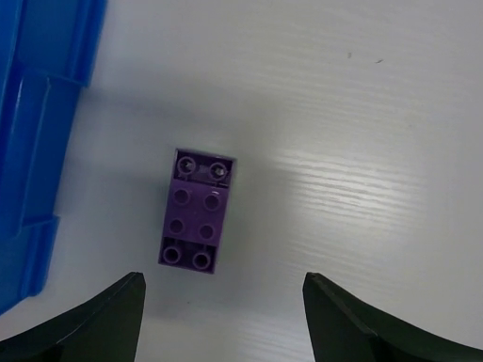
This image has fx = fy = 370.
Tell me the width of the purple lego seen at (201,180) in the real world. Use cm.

~3.0 centimetres.

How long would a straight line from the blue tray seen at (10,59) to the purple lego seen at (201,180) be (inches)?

~3.8 inches.

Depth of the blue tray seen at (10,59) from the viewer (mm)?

~133 millimetres.

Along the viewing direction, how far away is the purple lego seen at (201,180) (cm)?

~19.4 centimetres.

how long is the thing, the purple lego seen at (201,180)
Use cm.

~6.1 centimetres.

